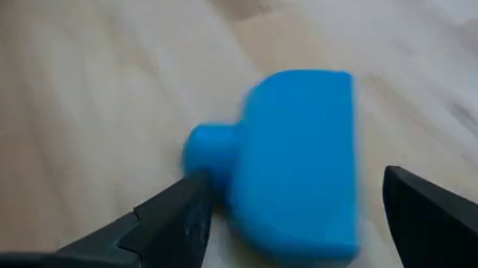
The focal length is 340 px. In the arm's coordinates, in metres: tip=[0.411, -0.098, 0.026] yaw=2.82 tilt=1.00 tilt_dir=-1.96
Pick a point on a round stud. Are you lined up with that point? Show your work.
Round stud: pixel (210, 151)
Where the gripper would land if lowered straight down: (296, 184)
Gap right in the picture: about -0.029 m
Gap up in the picture: about 0.010 m
Picture right, in the arm's axes = (cos(yaw), sin(yaw)) = (cos(2.82), sin(2.82)) = (-0.949, 0.316)
Picture up, in the arm's axes = (-sin(yaw), cos(yaw)) = (-0.316, -0.949)
Move = gap right * picture right + gap up * picture up = -0.029 * (-0.949, 0.316) + 0.010 * (-0.316, -0.949) = (0.024, -0.019) m
Target = tip + move = (0.411, -0.098) + (0.024, -0.019) = (0.435, -0.117) m
Distance to move = sqrt(0.024^2 + (-0.019)^2) = 0.031 m
Lined up (within 0.02 m)? 0.031 >= 0.02, so no
